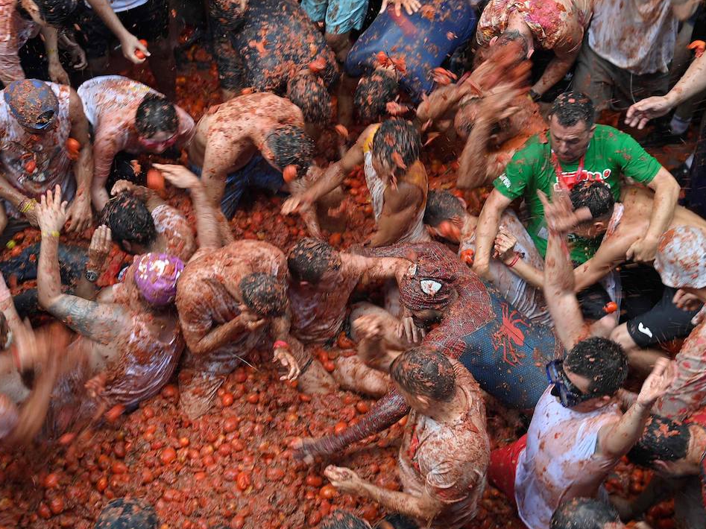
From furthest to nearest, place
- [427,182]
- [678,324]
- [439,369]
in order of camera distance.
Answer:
[427,182], [678,324], [439,369]

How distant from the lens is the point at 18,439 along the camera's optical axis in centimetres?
445

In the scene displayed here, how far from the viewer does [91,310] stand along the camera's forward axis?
15.1ft

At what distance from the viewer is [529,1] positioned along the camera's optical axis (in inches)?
217

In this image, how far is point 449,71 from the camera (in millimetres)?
6059

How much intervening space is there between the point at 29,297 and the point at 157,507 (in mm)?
1512

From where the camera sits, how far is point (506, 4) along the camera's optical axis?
5556mm

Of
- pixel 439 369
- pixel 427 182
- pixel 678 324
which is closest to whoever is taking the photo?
pixel 439 369

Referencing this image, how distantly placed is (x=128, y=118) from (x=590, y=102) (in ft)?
9.23

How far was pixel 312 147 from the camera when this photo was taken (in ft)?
17.2

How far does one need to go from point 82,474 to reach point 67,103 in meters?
2.25

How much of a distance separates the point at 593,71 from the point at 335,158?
74.1 inches

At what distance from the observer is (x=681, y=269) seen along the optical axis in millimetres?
4254

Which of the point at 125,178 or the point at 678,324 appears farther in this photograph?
the point at 125,178

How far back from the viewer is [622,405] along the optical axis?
177 inches

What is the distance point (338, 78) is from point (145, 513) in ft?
12.7

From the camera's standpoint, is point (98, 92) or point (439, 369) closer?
point (439, 369)

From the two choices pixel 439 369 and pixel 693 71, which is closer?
pixel 439 369

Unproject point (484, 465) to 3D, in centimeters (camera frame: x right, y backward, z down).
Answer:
(60, -400, 91)

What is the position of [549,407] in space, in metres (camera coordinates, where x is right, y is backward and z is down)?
(0.91, -4.10, 0.66)

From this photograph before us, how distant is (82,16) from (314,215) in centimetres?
221

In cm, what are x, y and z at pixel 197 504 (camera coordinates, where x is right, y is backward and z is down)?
(-82, -457, 126)

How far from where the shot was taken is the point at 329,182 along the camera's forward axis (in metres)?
5.44
